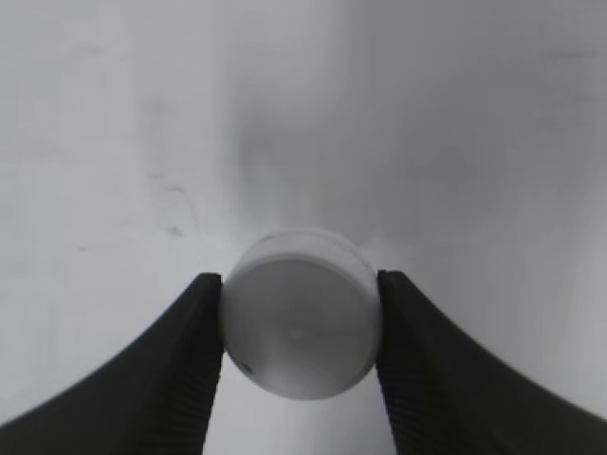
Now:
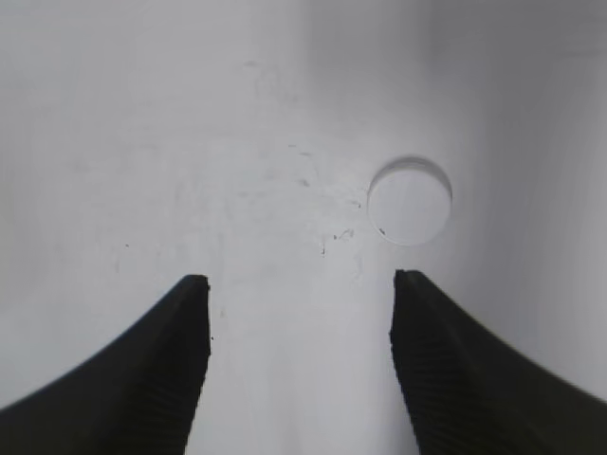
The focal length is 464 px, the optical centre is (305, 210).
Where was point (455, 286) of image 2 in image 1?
hidden
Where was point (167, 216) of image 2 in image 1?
out of view
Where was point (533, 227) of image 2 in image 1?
[509, 296]
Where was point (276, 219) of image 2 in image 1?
[140, 279]
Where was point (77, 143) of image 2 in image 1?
out of view
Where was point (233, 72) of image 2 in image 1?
[63, 55]
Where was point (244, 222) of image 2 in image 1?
[92, 283]
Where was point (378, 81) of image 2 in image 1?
[285, 75]
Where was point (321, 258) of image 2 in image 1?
hidden
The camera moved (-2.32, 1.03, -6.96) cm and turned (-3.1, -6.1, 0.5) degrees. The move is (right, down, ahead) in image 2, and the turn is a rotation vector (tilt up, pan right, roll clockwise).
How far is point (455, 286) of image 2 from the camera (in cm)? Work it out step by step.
In image 1: hidden, so can't triangulate
Depth by eye ≈ 22.2 cm
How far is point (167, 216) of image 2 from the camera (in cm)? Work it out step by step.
In image 1: out of view, so can't triangulate
Depth by eye ≈ 24.3 cm
